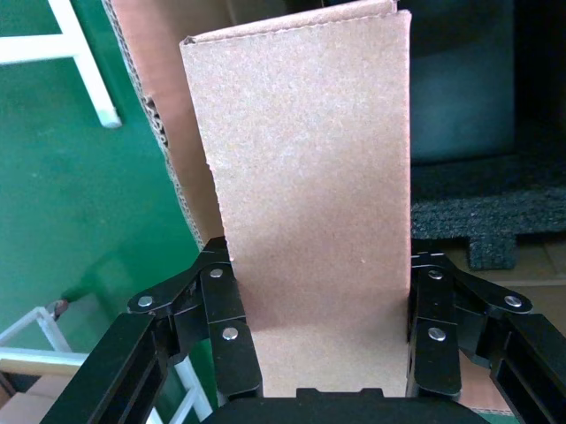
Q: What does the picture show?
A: A black two-jaw gripper holds a plain brown cardboard box above a larger open carton with black contents, on a green floor.
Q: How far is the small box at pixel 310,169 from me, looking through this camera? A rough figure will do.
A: 4 inches
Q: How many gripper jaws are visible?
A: There are two gripper jaws visible.
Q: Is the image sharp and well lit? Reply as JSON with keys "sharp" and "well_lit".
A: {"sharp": true, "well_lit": true}
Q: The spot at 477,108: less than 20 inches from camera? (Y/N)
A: Y
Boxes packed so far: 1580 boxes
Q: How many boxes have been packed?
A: 1580 boxes
